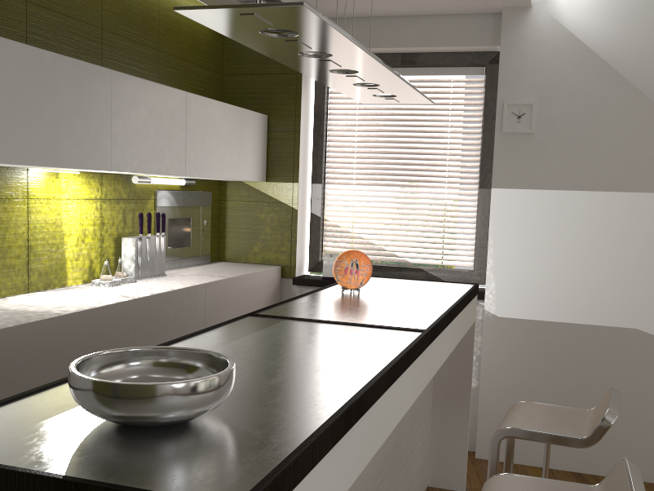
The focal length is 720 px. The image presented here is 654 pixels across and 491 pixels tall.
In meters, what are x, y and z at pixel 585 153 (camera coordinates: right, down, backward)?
(1.46, -0.52, -4.07)

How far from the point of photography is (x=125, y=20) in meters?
3.79

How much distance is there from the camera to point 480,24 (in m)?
4.32

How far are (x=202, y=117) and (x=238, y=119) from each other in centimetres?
45

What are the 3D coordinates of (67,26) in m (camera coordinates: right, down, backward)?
(-1.18, -0.99, -3.36)

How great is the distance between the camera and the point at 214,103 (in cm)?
404

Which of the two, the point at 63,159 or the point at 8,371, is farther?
the point at 63,159

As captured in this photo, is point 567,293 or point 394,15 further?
point 394,15

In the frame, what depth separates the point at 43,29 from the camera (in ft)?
10.6

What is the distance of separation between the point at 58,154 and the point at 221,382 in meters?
1.83

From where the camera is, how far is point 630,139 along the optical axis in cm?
399

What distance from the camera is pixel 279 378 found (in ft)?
5.65

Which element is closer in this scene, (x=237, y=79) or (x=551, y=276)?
(x=551, y=276)

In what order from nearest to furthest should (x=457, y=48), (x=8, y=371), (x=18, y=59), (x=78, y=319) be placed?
(x=8, y=371), (x=18, y=59), (x=78, y=319), (x=457, y=48)

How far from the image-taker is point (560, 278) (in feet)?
13.6

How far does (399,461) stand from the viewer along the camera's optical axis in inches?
123

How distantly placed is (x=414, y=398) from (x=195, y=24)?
10.1ft

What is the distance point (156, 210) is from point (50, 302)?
1.24 meters

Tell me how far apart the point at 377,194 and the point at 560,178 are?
47.2 inches

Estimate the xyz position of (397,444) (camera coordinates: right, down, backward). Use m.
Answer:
(0.30, 0.85, -3.05)

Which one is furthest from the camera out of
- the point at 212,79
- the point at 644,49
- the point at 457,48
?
the point at 212,79

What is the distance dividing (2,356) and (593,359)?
3.13 metres

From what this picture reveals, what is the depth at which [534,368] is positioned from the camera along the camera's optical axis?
13.8 ft
